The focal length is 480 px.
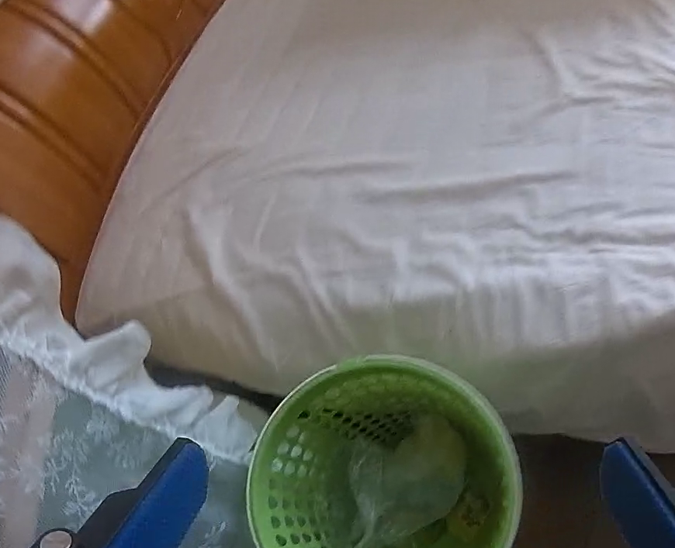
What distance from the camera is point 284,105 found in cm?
77.4

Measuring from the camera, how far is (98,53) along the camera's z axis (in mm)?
805

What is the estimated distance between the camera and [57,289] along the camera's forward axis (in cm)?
36.5

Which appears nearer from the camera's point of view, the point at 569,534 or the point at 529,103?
the point at 529,103

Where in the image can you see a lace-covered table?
(38, 433)

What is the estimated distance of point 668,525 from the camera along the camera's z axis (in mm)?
65

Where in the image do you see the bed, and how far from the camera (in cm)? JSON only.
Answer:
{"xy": [519, 147], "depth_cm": 56.2}

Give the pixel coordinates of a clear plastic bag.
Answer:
(404,488)

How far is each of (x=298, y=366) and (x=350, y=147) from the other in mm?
313

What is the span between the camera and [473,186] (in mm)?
556

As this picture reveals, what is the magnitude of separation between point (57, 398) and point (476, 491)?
521 millimetres

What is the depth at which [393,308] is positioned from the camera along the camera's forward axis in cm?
51.6

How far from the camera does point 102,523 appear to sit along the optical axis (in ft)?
0.258

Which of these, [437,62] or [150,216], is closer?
[437,62]

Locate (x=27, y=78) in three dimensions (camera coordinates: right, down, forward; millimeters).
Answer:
(-569, -356, 679)

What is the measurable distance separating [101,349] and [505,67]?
0.645 metres

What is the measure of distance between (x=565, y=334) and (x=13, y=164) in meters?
0.851

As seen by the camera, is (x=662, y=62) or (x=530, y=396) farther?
(x=662, y=62)

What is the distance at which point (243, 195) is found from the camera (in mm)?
697

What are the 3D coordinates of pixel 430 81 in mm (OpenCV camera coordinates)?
(135, -296, 680)
